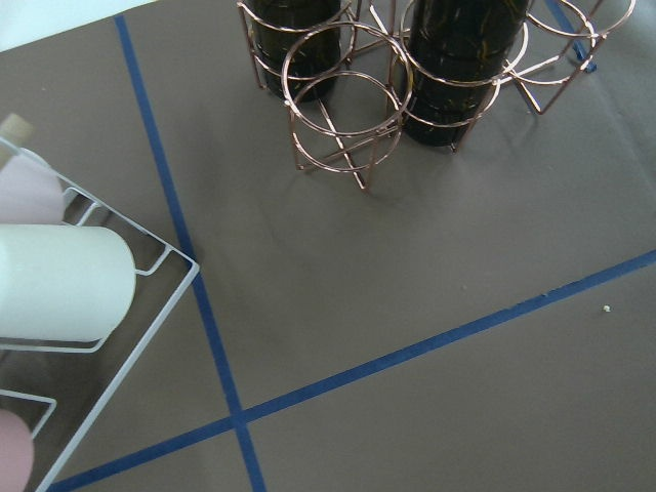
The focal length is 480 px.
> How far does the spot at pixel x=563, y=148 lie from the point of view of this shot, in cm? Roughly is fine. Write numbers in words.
forty-two centimetres
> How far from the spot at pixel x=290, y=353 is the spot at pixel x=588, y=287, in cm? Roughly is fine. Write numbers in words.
twenty-five centimetres
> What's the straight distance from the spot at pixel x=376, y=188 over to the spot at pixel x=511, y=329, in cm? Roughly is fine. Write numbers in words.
sixteen centimetres
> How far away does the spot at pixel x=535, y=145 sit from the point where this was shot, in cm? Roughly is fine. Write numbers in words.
forty-two centimetres
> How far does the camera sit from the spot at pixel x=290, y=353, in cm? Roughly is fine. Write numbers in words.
thirty-eight centimetres
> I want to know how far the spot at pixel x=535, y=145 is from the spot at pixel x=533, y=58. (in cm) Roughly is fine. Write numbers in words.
nine centimetres
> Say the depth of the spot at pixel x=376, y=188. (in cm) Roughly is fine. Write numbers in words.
forty-two centimetres
